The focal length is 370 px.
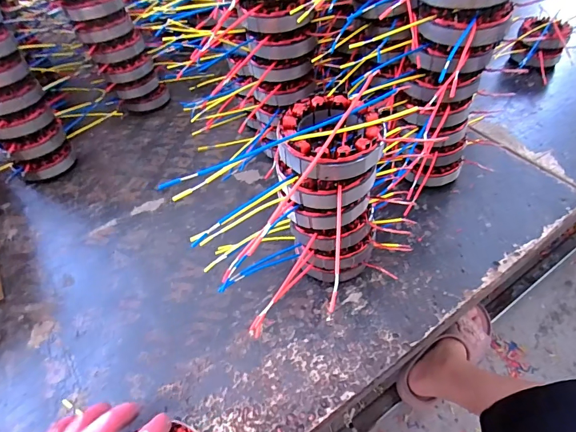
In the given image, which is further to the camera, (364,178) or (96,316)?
(96,316)

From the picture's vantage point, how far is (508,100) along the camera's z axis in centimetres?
62.7

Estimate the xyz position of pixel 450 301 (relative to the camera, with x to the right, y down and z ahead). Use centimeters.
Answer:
(17.6, 9.2, 39.2)

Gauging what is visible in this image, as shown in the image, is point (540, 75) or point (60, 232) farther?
point (540, 75)

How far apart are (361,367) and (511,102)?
0.539 meters

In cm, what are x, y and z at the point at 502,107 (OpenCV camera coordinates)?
(36.9, -18.5, 61.9)

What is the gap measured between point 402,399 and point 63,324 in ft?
1.865

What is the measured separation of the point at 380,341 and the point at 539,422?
294 mm

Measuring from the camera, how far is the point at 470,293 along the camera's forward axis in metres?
0.394

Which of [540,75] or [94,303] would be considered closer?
[94,303]

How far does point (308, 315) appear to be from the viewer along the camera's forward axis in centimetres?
39.9

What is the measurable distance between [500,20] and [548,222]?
250 millimetres

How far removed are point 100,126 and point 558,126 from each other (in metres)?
0.770

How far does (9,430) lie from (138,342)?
123 millimetres

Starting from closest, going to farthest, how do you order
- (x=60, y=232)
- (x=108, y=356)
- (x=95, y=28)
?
(x=108, y=356)
(x=60, y=232)
(x=95, y=28)

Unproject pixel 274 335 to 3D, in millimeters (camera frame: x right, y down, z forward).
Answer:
(-13, 125, 388)

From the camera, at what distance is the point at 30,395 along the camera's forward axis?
0.368 meters

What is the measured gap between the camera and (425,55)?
38.7 centimetres

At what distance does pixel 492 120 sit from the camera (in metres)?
0.590

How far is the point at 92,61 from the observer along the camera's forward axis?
2.082 ft

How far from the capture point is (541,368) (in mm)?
825

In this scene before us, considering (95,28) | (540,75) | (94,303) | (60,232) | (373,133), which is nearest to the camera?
(373,133)

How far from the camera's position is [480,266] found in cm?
41.4
